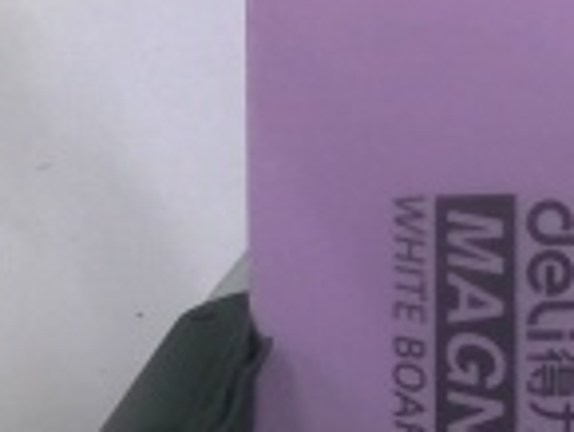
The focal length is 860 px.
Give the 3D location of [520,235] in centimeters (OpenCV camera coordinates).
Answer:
(2.1, 0.2, 7.6)

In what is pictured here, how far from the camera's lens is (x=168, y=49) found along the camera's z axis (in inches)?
13.08

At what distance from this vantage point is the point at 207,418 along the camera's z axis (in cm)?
7.1

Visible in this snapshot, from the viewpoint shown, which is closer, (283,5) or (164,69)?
(283,5)

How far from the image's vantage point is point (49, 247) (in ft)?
0.867

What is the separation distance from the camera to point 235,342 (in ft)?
0.271

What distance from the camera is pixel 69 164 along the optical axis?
0.287 metres

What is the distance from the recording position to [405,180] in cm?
8.0

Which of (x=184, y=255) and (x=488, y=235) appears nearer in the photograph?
(x=488, y=235)

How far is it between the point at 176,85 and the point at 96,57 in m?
0.029

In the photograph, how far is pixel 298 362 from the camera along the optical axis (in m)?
0.081

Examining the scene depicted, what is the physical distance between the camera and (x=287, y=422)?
0.080 metres

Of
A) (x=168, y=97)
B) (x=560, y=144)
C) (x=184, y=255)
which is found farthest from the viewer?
(x=168, y=97)

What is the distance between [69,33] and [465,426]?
279mm

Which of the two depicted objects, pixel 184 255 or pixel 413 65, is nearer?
pixel 413 65

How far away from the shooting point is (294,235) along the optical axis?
0.082 metres

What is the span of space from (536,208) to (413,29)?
0.067ft

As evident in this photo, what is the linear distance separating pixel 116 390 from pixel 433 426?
176mm

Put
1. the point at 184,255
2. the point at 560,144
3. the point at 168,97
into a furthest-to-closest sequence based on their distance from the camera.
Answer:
the point at 168,97 → the point at 184,255 → the point at 560,144

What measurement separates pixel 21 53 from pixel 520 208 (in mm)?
266

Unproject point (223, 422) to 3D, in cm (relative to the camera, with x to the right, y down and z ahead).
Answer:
(-0.5, 1.7, 7.1)

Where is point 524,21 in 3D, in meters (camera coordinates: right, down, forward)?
(0.022, -0.018, 0.079)
